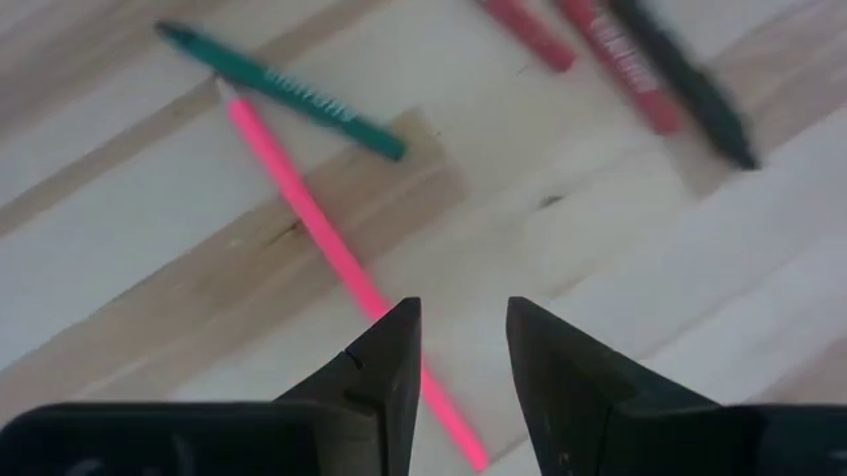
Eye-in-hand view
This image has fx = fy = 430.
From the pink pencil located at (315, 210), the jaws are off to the right as seen in the photo.
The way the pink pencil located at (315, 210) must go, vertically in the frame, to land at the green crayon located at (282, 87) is up.
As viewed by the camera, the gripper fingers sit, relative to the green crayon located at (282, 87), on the right.
